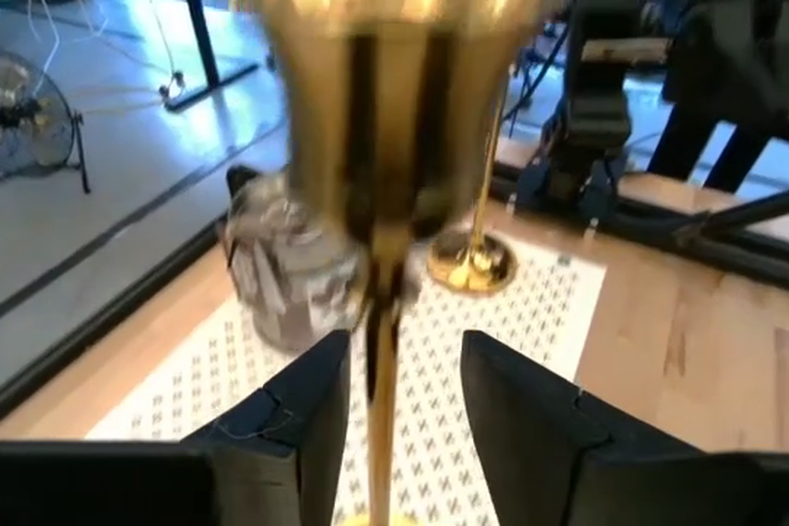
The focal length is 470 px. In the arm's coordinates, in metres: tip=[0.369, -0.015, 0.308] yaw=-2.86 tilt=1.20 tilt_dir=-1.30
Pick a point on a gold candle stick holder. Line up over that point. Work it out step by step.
Gold candle stick holder: pixel (471, 260)
Going straight down, the gripper lands at: (404, 350)
Error right in the image ≈ 0.073 m
Error up in the image ≈ 0.194 m
Image right, in the arm's axes = (cos(yaw), sin(yaw)) = (cos(-2.86), sin(-2.86)) = (-0.961, -0.278)
Image up, in the arm's axes = (-sin(yaw), cos(yaw)) = (0.278, -0.961)
Move = error right · image right + error up · image up = 0.073 · (-0.961, -0.278) + 0.194 · (0.278, -0.961) = (-0.016, -0.207) m
Goal = tip + move = (0.369, -0.015) + (-0.016, -0.207) = (0.353, -0.222) m
Distance to move = √((-0.016)² + (-0.207)²) = 0.208 m
Lined up before moving (within 0.02 m)? 0.208 ≥ 0.02, so no
